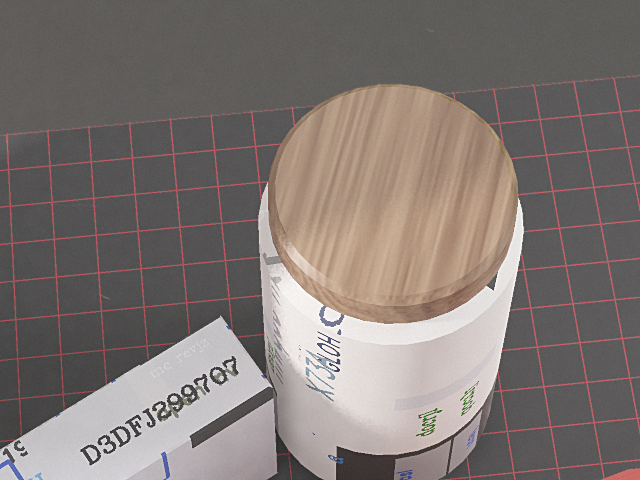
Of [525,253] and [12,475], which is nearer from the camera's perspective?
[12,475]

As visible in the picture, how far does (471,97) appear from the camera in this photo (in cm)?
72.5

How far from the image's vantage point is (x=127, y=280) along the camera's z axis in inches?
27.30

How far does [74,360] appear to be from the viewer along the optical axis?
2.233ft

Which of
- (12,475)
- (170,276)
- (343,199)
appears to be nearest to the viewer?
(343,199)

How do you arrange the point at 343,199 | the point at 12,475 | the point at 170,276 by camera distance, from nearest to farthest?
the point at 343,199
the point at 12,475
the point at 170,276

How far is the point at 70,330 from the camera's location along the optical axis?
26.98 inches

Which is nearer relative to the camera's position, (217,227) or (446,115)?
(446,115)

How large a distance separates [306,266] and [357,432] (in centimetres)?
8.7

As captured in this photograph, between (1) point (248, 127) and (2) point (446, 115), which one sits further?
(1) point (248, 127)

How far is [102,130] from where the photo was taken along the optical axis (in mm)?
719

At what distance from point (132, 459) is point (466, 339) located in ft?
0.334

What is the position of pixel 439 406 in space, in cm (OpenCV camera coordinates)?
(3.4, 4.7, 59.7)

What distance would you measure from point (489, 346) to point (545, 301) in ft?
0.355

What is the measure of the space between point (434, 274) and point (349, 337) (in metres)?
0.031

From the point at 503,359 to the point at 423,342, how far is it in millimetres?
134

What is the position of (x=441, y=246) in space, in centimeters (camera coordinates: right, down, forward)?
(3.1, 0.2, 54.1)

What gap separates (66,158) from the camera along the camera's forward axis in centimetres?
71.4

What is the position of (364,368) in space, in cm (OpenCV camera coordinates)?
(1.2, 3.5, 56.6)

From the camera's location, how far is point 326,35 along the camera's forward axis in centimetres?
150.6

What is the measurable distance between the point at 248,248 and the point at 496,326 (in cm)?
14.3

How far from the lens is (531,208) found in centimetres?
70.5

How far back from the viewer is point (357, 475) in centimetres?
64.1
